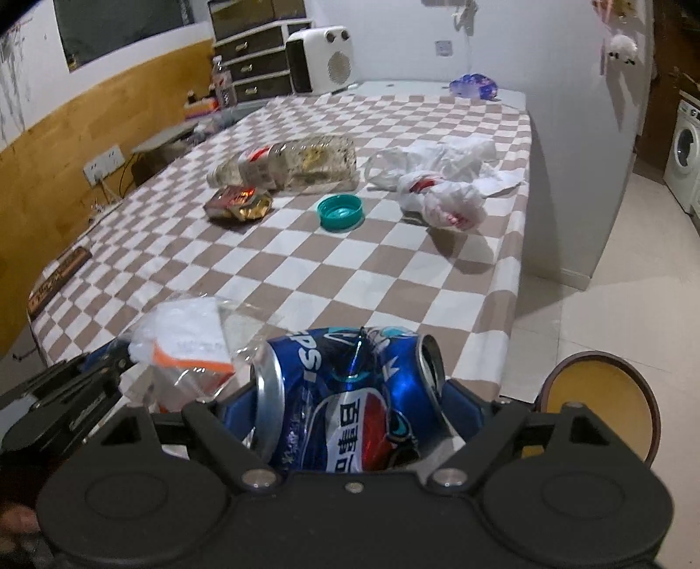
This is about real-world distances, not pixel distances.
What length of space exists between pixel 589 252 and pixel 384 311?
120.9cm

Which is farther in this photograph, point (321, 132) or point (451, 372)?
point (321, 132)

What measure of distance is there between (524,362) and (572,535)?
44.31 inches

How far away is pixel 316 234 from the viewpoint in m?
0.343

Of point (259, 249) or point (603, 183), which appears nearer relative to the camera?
point (259, 249)

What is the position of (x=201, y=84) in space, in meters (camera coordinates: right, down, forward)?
(-0.695, -0.978, 1.088)

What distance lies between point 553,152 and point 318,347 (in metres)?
1.131

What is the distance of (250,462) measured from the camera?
6.0 cm

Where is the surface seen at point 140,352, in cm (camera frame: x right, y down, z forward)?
(-13.7, 3.1, 17.3)

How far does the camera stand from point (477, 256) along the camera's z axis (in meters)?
0.286

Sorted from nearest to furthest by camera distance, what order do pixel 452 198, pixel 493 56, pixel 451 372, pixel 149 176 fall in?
pixel 451 372 < pixel 452 198 < pixel 493 56 < pixel 149 176

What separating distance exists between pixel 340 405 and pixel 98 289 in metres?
0.426

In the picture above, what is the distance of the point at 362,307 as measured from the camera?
0.263 meters

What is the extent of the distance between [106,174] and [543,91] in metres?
1.528

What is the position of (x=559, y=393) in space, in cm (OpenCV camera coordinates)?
(37.0, 16.3, 49.9)

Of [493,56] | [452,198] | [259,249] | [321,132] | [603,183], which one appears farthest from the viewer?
[603,183]

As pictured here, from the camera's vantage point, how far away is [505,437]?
0.227 feet

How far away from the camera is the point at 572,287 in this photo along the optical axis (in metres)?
1.176

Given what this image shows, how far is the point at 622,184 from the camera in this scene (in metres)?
0.784

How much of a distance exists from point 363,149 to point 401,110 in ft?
0.807

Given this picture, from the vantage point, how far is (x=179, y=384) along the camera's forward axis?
0.164m

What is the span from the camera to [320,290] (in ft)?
0.928

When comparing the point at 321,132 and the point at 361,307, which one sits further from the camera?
the point at 321,132
